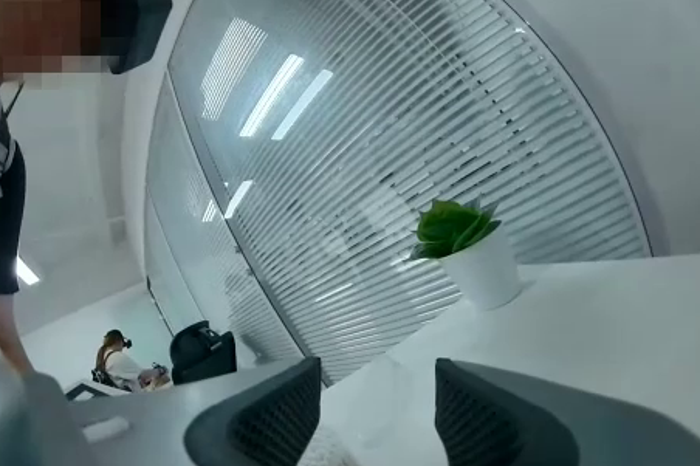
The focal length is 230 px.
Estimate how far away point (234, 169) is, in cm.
80.1
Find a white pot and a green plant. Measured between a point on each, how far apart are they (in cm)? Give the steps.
White pot: at (485, 270), depth ≈ 27.8 cm
Green plant: at (451, 226), depth ≈ 28.1 cm
Offset in the image plane ≈ 7.0 cm
Depth offset = 28.1 − 27.8 = 0.3 cm
Total distance = √(offset in the image plane² + depth offset²) = √(7.0² + 0.3²) = 7.0 cm
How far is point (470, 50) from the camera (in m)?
0.367
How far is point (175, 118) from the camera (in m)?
0.969
